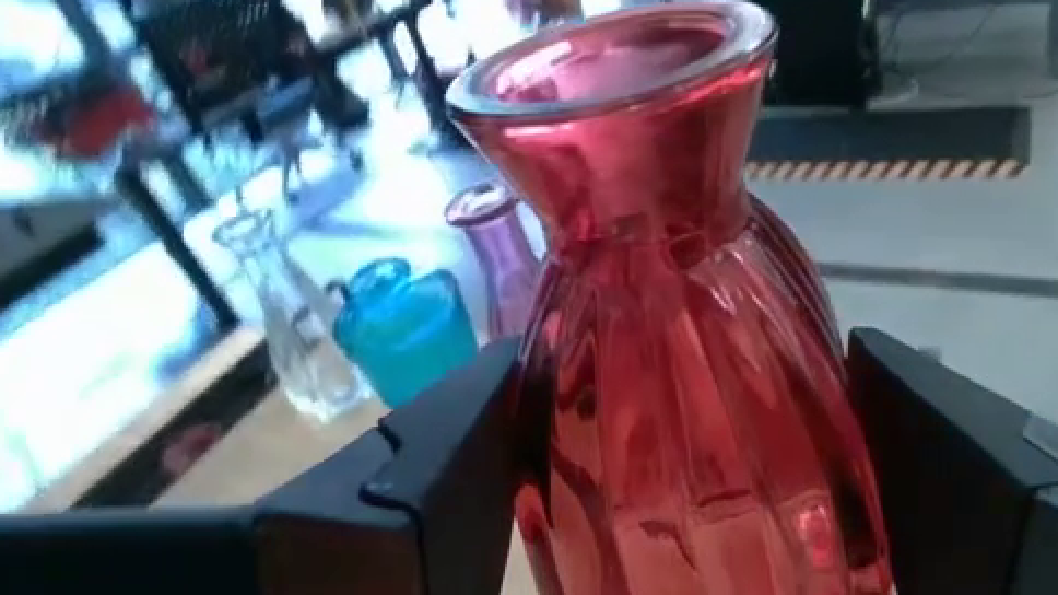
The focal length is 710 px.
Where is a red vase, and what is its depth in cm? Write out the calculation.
Location: (698, 508)
Edge pixels: (525, 369), (830, 308)
Size in pixels = √((830 - 525)² + (369 - 308)²) = 311 px
Actual size ≈ 3.9 cm
Distance from the camera = focal length × actual size / size in pixels = 710 × 3.9 / 311 = 8.9 cm
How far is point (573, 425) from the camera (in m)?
0.084
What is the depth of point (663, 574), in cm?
8.4
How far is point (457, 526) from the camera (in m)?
0.070
